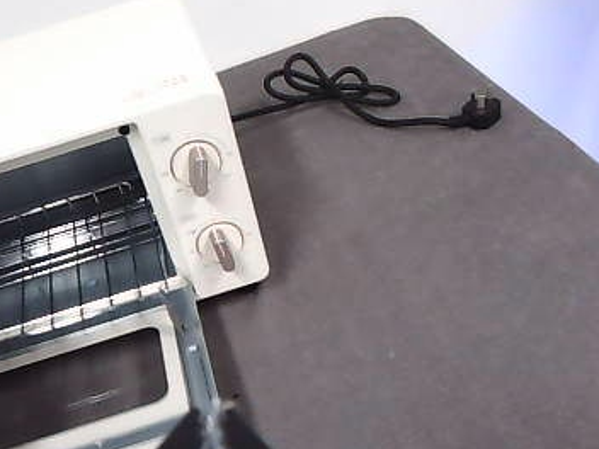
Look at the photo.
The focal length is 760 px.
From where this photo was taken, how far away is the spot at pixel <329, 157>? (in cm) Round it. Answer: 82 centimeters
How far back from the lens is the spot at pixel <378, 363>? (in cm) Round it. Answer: 59 centimeters
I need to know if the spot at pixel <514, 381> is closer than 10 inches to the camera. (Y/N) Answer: N
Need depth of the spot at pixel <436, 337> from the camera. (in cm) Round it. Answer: 60 centimeters
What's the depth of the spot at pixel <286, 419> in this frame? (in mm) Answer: 554 millimeters
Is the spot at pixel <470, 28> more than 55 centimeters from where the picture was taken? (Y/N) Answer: Y
